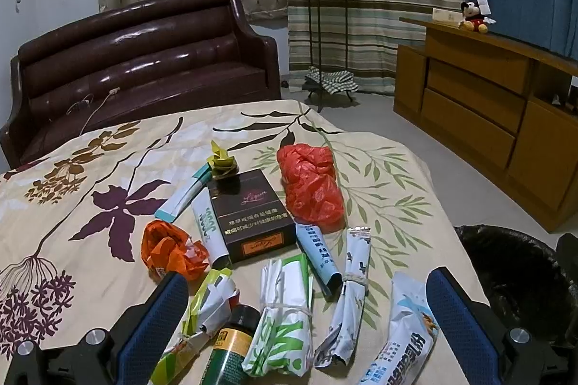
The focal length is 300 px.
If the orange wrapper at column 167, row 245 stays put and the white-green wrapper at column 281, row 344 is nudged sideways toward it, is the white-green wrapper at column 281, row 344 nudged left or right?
left
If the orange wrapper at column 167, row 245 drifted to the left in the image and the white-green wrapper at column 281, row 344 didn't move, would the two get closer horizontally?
no
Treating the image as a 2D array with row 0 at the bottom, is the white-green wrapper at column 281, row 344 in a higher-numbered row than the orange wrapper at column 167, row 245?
no
